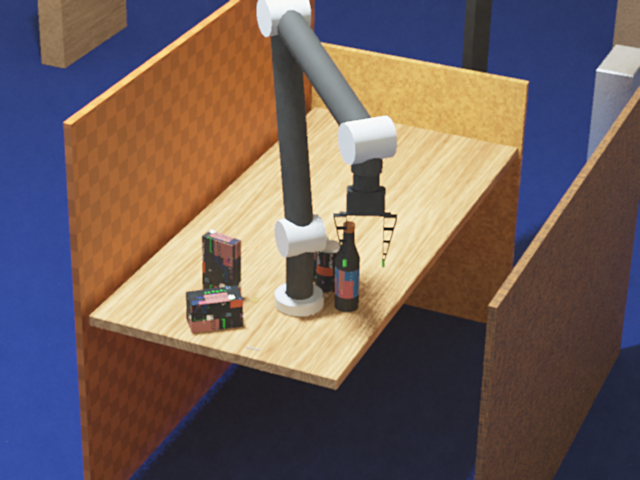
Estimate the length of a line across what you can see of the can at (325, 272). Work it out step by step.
Physical size ≈ 13.4 cm
Edges: (323, 292), (329, 239)
Size in pixels = √((329 - 323)² + (292 - 239)²) = 53 px
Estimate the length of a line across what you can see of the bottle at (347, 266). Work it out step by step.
Physical size ≈ 5.8 cm
Edges: (335, 266), (359, 266)
Size in pixels = 359 - 335 = 24 px
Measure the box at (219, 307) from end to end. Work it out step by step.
Physical size ≈ 13.4 cm
Edges: (186, 312), (242, 305)
Size in pixels = √((242 - 186)² + (312 - 305)²) = 56 px
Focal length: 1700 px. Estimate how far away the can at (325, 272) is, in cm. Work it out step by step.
Depth = focal length · physical size / size in pixels = 1700 · 13.4 / 53 = 429.8 cm
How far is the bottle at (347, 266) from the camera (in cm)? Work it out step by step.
Depth = focal length · physical size / size in pixels = 1700 · 5.8 / 24 = 410.8 cm
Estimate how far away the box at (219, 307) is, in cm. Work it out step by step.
Depth = focal length · physical size / size in pixels = 1700 · 13.4 / 56 = 406.8 cm
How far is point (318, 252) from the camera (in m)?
4.214
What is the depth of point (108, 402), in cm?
438.1
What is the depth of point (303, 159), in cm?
402.8
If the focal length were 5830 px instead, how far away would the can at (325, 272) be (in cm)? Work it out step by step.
Depth = focal length · physical size / size in pixels = 5830 · 13.4 / 53 = 1474.0 cm
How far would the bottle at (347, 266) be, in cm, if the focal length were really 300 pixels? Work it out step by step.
Depth = focal length · physical size / size in pixels = 300 · 5.8 / 24 = 72.5 cm
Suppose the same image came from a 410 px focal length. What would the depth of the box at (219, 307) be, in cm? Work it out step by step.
Depth = focal length · physical size / size in pixels = 410 · 13.4 / 56 = 98.1 cm
